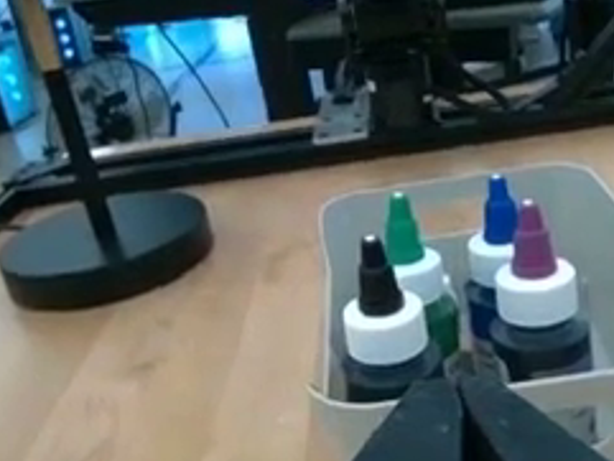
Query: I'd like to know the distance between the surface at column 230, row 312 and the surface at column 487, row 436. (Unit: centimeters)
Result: 44.9 cm
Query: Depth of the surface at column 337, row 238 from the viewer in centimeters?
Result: 42.5 cm
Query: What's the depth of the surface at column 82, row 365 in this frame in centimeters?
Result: 50.1 cm
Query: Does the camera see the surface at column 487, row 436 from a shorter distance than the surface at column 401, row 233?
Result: yes
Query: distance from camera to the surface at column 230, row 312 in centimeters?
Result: 52.8 cm
